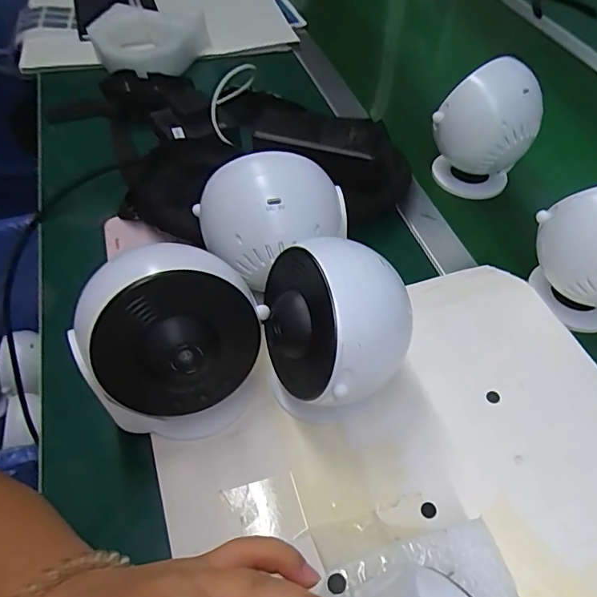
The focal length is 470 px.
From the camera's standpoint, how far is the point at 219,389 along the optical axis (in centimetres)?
31.0

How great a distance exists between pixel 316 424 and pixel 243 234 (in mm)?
145

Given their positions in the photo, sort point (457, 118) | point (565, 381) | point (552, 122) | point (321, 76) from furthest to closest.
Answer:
point (552, 122)
point (321, 76)
point (457, 118)
point (565, 381)

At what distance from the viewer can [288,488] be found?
0.994 ft

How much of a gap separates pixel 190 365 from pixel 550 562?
25.7 centimetres

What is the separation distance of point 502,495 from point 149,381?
244 millimetres

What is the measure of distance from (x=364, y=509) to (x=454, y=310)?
19.7 cm

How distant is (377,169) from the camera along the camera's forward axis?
1.579ft

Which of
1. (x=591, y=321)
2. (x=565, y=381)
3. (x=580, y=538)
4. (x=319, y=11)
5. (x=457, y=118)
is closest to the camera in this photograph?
(x=580, y=538)

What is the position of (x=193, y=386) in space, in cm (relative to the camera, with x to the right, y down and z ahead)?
(-6.5, 5.7, 29.9)

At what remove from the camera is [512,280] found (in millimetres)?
426

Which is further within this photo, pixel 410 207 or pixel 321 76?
pixel 321 76

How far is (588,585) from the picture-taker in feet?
0.83

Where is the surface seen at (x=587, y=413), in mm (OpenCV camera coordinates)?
(221, 88, 327)

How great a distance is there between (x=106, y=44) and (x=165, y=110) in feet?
0.58

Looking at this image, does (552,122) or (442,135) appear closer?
(442,135)

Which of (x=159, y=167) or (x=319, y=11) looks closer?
(x=159, y=167)

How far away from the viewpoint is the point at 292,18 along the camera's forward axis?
0.81 m

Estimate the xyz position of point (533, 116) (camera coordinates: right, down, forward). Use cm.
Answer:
(22.9, -17.3, 45.8)

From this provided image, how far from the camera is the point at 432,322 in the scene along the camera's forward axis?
1.285ft

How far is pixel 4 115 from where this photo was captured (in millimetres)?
1269

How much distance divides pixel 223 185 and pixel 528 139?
313 millimetres

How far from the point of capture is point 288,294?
301 millimetres
